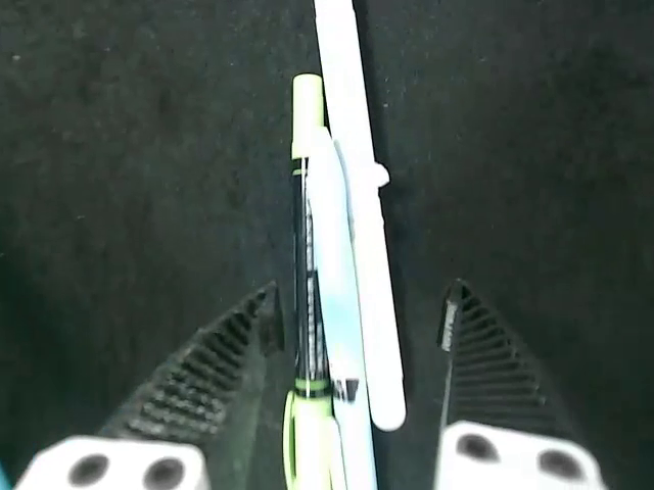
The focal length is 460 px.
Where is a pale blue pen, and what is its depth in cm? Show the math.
Position in the image: (329, 255)
Opposite edges: (322, 311), (359, 307)
Apparent span = sqrt((359 - 322)^2 + (311 - 307)^2) = 37 px
Real span ≈ 1.2 cm
Distance = focal length * real span / apparent span = 460 * 1.2 / 37 = 14.9 cm
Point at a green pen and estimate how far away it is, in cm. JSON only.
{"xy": [307, 112], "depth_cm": 14.5}
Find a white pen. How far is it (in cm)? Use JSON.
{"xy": [353, 152], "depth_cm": 14.4}
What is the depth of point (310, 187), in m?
0.14
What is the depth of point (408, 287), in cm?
15.3
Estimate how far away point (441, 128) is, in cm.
15.0
